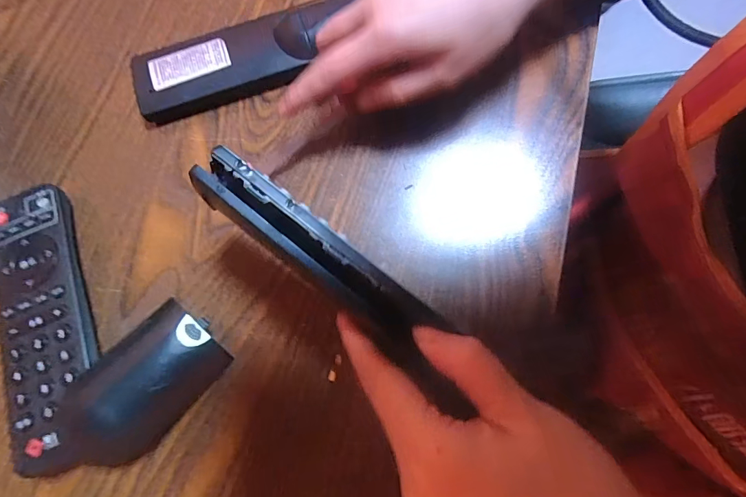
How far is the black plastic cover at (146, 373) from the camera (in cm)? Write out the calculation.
Opposite edges: (71, 458), (207, 328)
Physical size ~ 10.1 cm
Size in the image = sqrt((207 - 71)**2 + (458 - 328)**2) = 188 px
Focal length ~ 400 px
Depth = focal length * physical size / size in the image = 400 * 10.1 / 188 = 21.5 cm
